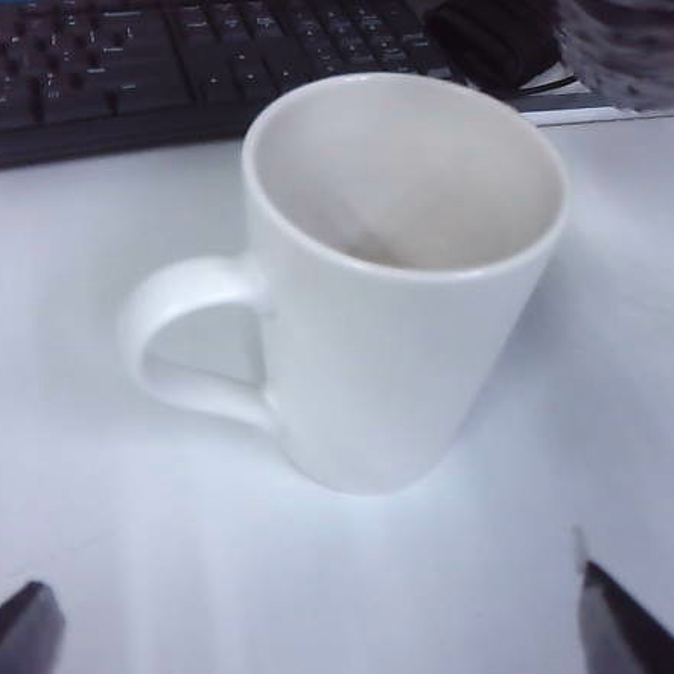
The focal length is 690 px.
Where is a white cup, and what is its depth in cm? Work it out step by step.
Pixel: (405, 198)
Endpoints: (261, 426), (443, 82)
Size in pixels = √((443 − 261)² + (426 − 82)²) = 389 px
True size ≈ 12.2 cm
Distance = focal length × true size ÷ size in pixels = 690 × 12.2 ÷ 389 = 21.6 cm
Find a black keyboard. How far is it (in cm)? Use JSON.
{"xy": [17, 79], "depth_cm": 34.5}
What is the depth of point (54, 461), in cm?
24.2
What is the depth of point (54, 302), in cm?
28.7
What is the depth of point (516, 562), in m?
0.239
